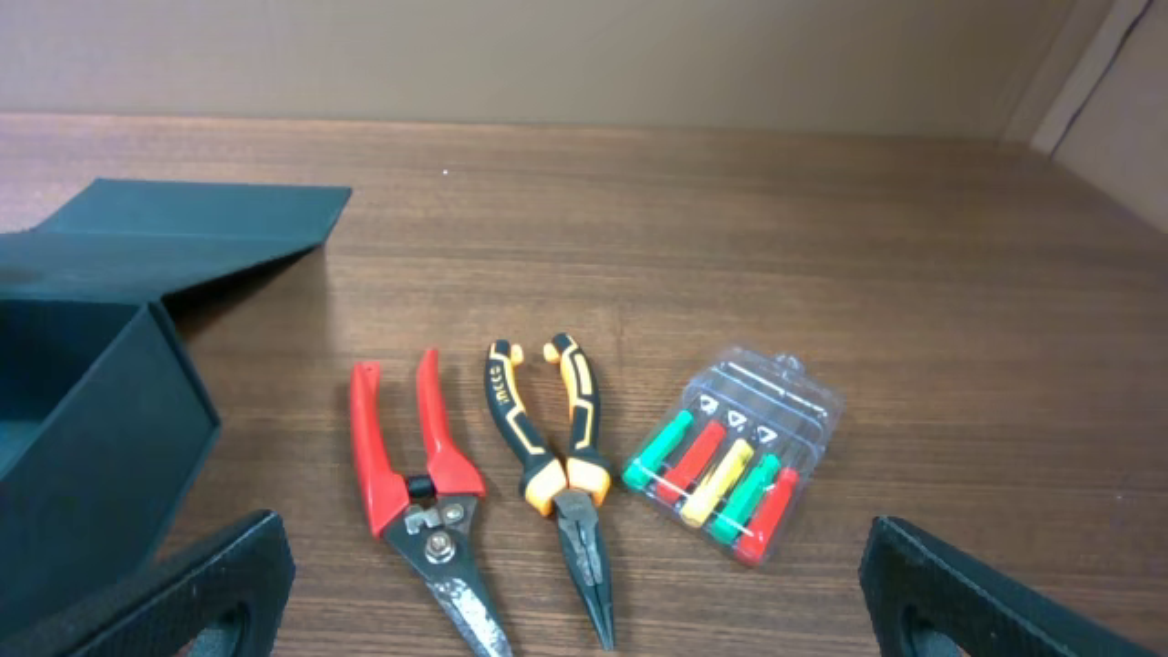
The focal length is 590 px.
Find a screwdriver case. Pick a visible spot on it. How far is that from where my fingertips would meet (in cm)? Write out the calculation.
Where the fingertips would meet: pixel (577, 543), depth ≈ 9.5 cm
Screwdriver case: pixel (719, 468), depth ≈ 27.7 cm
Ahead = object depth − fingertip depth = 27.7 − 9.5 = 18.2 cm
Right of the fingertips ≈ 6.6 cm
Down from the fingertips ≈ 3.2 cm
Total distance = √(ahead² + right² + down²) = √(18.2² + 6.6² + 3.2²) = 19.6 cm
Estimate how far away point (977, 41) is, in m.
0.551
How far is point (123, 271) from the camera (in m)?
0.331
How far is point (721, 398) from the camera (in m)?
0.304
